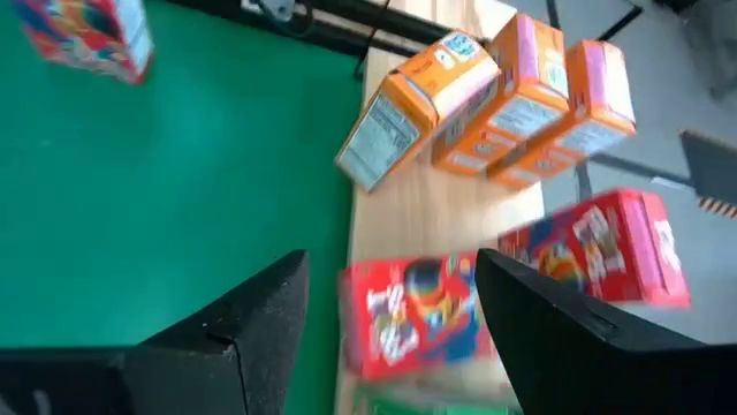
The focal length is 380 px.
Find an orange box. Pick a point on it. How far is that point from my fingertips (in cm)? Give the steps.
Where the fingertips would meet: pixel (402, 269), depth ≈ 10.9 cm
Orange box: pixel (527, 99), depth ≈ 24.7 cm
Forward = object depth − fingertip depth = 24.7 − 10.9 = 13.8 cm
Right of the fingertips ≈ 9.7 cm
Down from the fingertips ≈ -8.8 cm
Straight-line distance = √(forward² + right² + down²) = √(13.8² + 9.7² + (-8.8)²) = 19.0 cm
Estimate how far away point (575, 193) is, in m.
1.644
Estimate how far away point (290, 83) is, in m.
0.379
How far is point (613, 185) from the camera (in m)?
1.744
